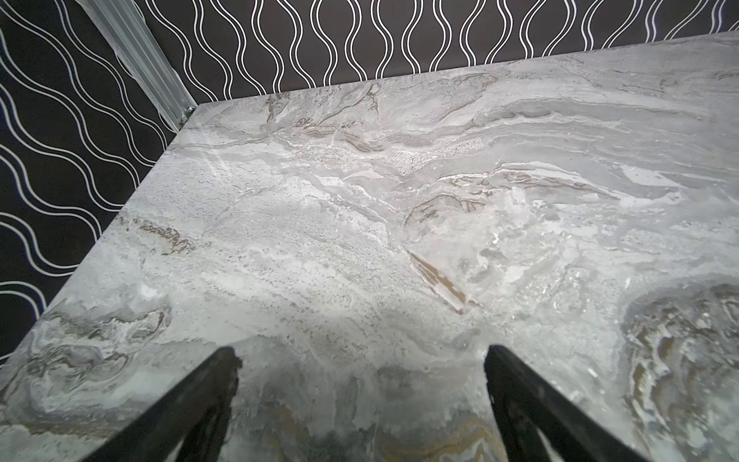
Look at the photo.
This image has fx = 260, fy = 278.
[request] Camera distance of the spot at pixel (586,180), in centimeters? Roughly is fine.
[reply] Close to 21 cm.
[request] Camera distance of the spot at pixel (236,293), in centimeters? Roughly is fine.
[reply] Close to 18 cm.
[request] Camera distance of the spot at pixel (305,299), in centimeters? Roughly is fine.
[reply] Close to 17 cm.
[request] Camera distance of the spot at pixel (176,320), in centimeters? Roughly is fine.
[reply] Close to 17 cm.
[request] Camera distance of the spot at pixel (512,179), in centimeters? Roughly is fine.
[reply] Close to 22 cm.
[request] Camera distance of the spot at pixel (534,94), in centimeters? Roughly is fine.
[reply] Close to 29 cm.
